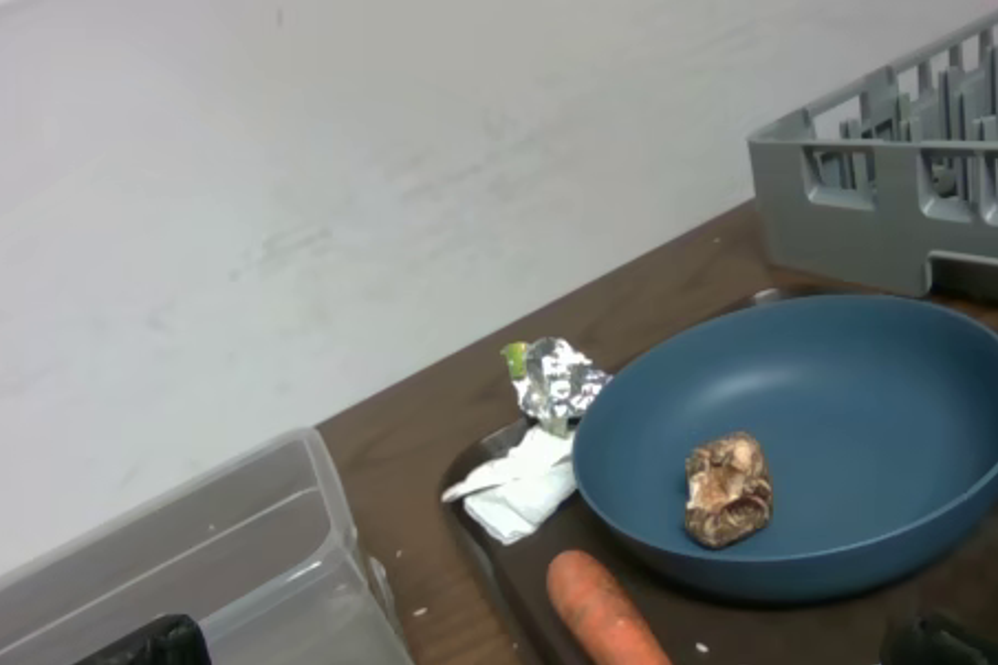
Sweeping your gaze down the frame from its upper edge, which would you notice first, the carrot or the foil?
Answer:
The foil
Suppose a depth-based mist overlay is applied to the picture. Which of the foil or the carrot would be hidden more by the mist?
Answer:
The foil
With col = int(2 * x / width), which index would the bowl at column 869, row 384 get, column 1 or column 0?
Answer:
Column 1
Sweeping your gaze down the frame from its upper edge, which would you notice first, the foil or the carrot?
Answer:
The foil
